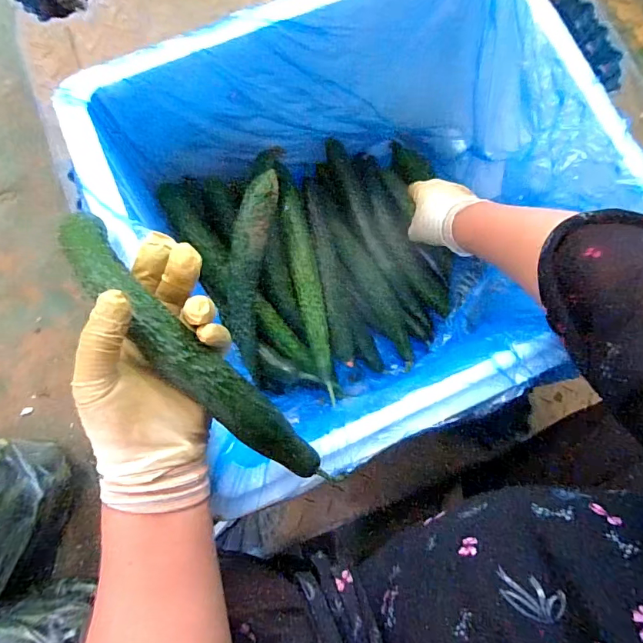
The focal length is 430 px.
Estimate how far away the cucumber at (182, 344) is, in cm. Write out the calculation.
Endpoints: (61, 222), (304, 477)
True size: about 23.3 cm
Apparent size = sqrt((304 - 61)^2 + (477 - 222)^2) = 352 px
Depth = focal length * true size / apparent size = 430 * 23.3 / 352 = 28.5 cm
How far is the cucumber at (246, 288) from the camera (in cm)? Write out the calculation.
Endpoints: (270, 168), (249, 374)
True size: about 23.0 cm
Apparent size = sqrt((270 - 249)^2 + (374 - 168)^2) = 207 px
Depth = focal length * true size / apparent size = 430 * 23.0 / 207 = 47.8 cm
